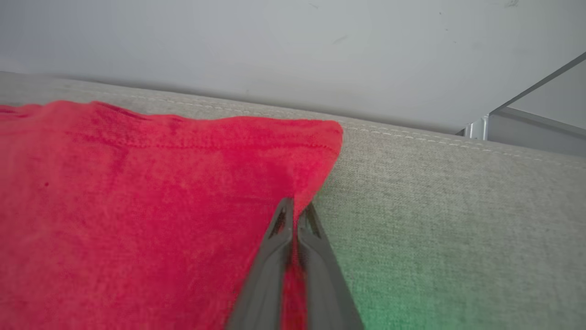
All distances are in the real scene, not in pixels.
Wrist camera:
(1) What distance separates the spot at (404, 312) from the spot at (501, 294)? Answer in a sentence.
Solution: The direct distance between the spot at (404, 312) and the spot at (501, 294) works out to 1.9 inches.
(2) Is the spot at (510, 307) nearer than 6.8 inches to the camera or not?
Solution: yes
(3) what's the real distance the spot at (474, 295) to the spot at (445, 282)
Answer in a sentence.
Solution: The distance of the spot at (474, 295) from the spot at (445, 282) is about 0.6 inches.
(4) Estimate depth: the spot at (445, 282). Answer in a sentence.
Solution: Along the camera's viewing axis, the spot at (445, 282) is 3.8 inches out.
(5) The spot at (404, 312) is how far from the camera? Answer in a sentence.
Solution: Measured from the camera, the spot at (404, 312) is 3.6 inches away.
